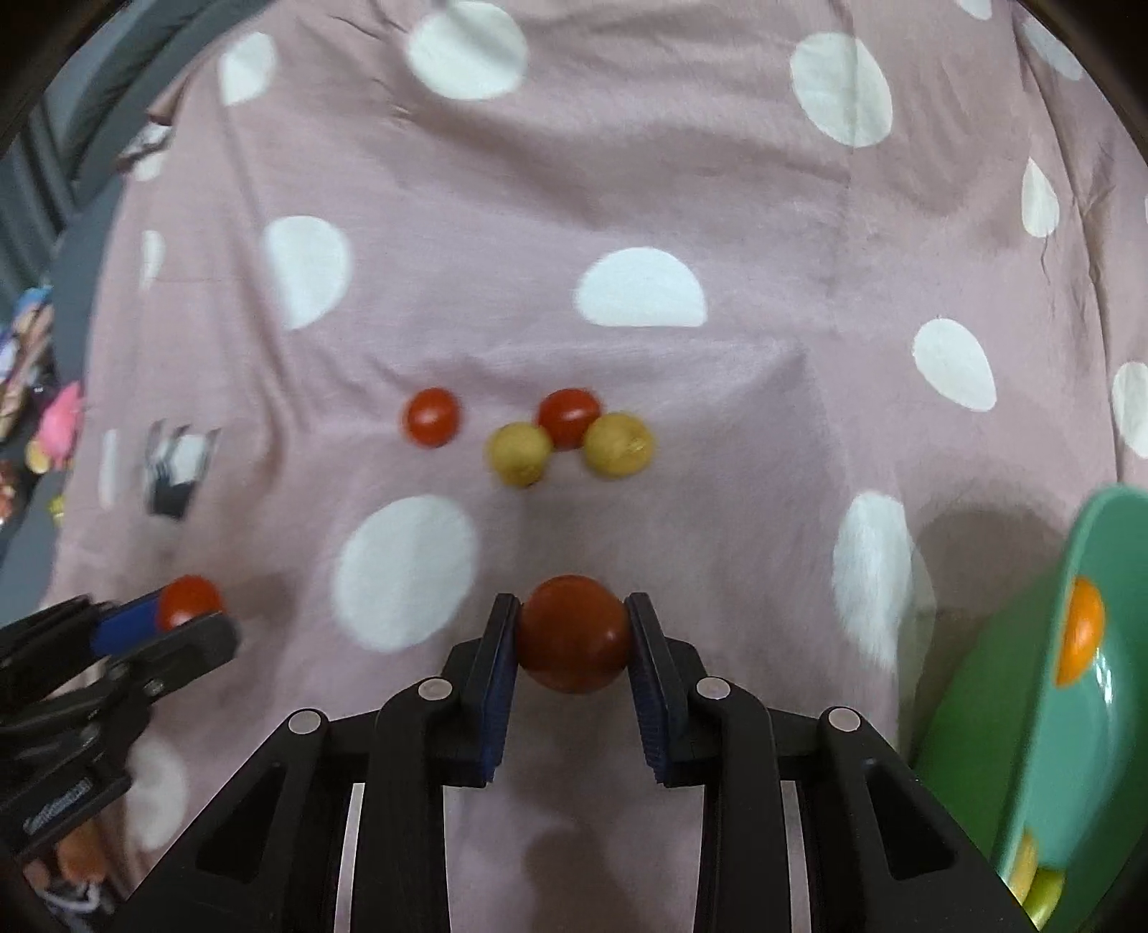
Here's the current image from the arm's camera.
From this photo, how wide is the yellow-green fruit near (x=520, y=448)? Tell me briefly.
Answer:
A gripper closing on the yellow-green fruit near (x=520, y=448) needs an opening of about 2.6 cm.
